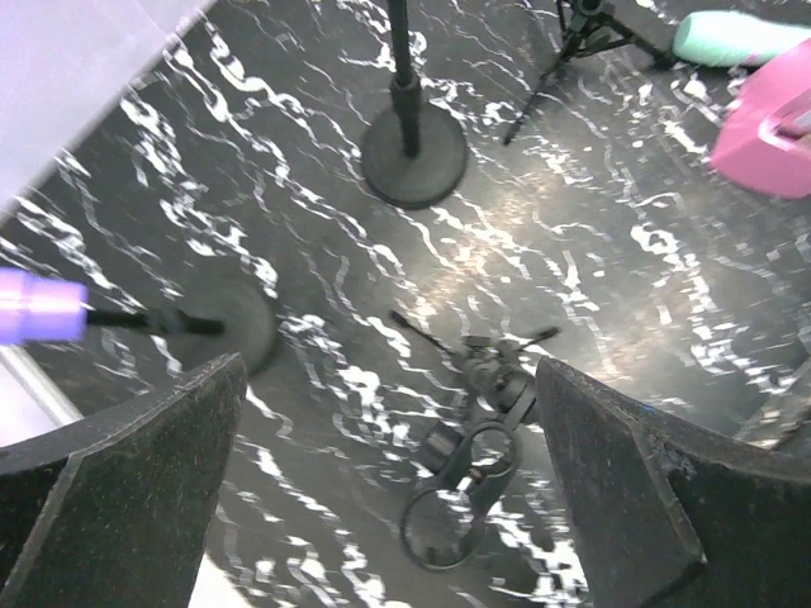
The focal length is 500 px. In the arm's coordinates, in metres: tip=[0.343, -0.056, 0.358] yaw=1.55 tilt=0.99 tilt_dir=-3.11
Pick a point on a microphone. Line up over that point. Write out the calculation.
Microphone: at (37, 308)
Where the gripper would land: (417, 365)
Error right in the image ≈ -0.147 m
Error up in the image ≈ 0.022 m
Image right, in the arm's axes = (cos(yaw), sin(yaw)) = (cos(1.55), sin(1.55)) = (0.021, 1.000)
Image up, in the arm's axes = (-sin(yaw), cos(yaw)) = (-1.000, 0.021)
Move = error right * image right + error up * image up = -0.147 * (0.021, 1.000) + 0.022 * (-1.000, 0.021) = (-0.025, -0.147) m
New position = tip + move = (0.343, -0.056) + (-0.025, -0.147) = (0.318, -0.203) m
Distance to move = sqrt((-0.025)^2 + (-0.147)^2) = 0.149 m
Already lined up (within 0.02 m)? 0.149 >= 0.02, so no
